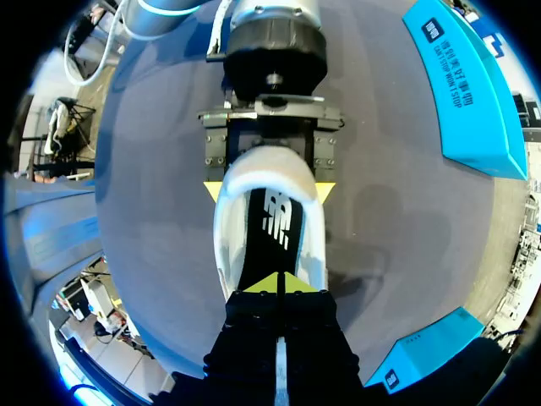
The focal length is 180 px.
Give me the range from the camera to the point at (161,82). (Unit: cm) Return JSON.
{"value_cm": 17.6}
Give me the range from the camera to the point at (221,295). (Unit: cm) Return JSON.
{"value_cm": 23.0}
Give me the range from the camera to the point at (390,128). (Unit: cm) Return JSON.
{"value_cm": 19.8}
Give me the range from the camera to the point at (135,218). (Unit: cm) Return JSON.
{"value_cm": 20.9}
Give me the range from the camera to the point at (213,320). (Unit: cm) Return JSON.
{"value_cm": 23.9}
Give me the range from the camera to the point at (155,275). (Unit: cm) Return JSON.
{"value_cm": 22.4}
